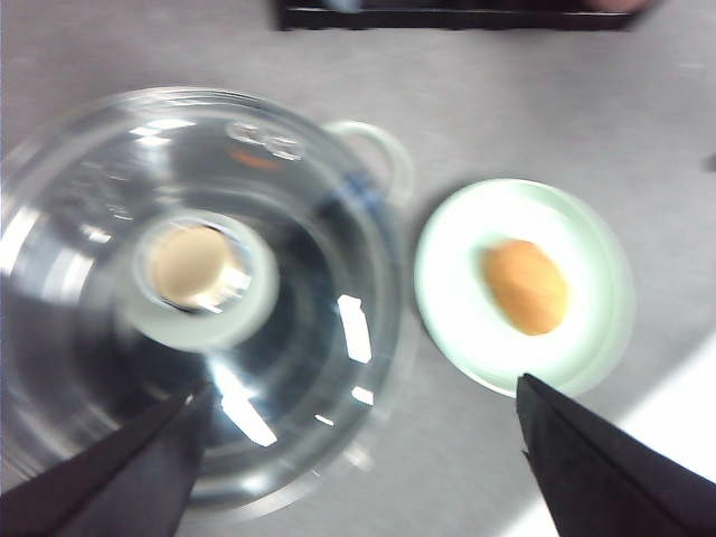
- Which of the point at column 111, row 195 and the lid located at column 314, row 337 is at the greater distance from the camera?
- the lid located at column 314, row 337
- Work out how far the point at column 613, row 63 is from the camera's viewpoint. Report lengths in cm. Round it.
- approximately 59 cm
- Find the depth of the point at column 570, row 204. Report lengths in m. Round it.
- approximately 0.50 m
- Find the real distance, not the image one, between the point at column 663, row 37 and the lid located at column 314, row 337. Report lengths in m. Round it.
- approximately 0.56 m
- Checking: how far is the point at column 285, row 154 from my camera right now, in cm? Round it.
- approximately 32 cm
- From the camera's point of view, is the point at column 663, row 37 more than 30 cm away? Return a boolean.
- true
